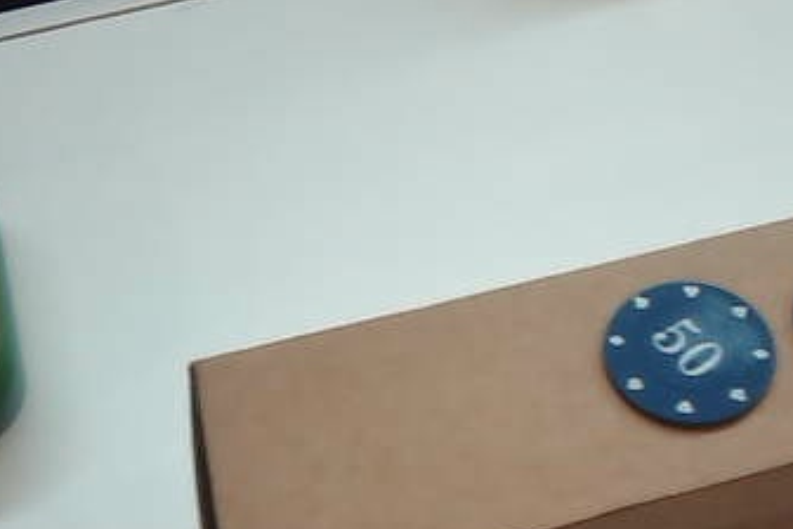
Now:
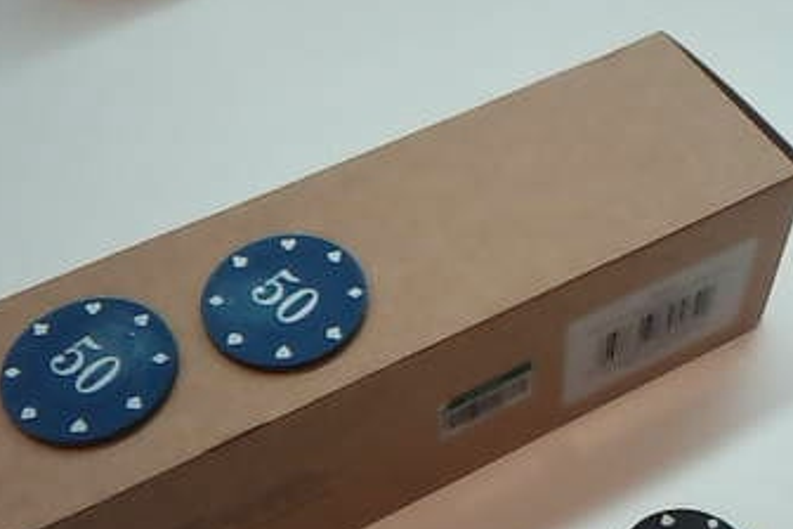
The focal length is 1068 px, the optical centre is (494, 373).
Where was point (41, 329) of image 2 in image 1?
[642, 302]
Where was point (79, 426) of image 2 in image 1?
[685, 407]
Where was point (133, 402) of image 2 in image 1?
[736, 393]
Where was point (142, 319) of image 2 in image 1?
[740, 312]
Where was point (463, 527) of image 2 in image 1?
out of view
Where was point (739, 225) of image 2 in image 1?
out of view
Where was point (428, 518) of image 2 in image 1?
out of view
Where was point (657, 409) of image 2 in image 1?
out of view
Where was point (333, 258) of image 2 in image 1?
out of view
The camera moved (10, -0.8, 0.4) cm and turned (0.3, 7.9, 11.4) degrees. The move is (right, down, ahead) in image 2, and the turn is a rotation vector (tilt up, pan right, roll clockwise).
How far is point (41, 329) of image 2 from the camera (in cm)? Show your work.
Match in image 1: (642, 302)
Lens distortion: small
Without the rotation = (642, 302) rotated by (-0.3, -7.9, -11.4) degrees = (479, 295)
Parallax in x = 479 - 41 = 438 px
Pixels from centre = 479 - 494 = -15 px
Depth = (focal length * move right - pixels from centre * move ahead) / parallax = (1068 * 10 - (-15) * 0.4) / 438 = (10680 - (-6)) / 438 = 10686 / 438 = 24.4 cm
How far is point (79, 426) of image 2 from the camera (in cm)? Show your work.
Match in image 1: (685, 407)
Lens distortion: small
Without the rotation = (685, 407) rotated by (-0.3, -7.9, -11.4) degrees = (540, 389)
Parallax in x = 540 - 79 = 461 px
Pixels from centre = 540 - 494 = 46 px
Depth = (focal length * move right - pixels from centre * move ahead) / parallax = (1068 * 10 - 46 * 0.4) / 461 = (10680 - 18.4) / 461 = 10661.6 / 461 = 23.1 cm
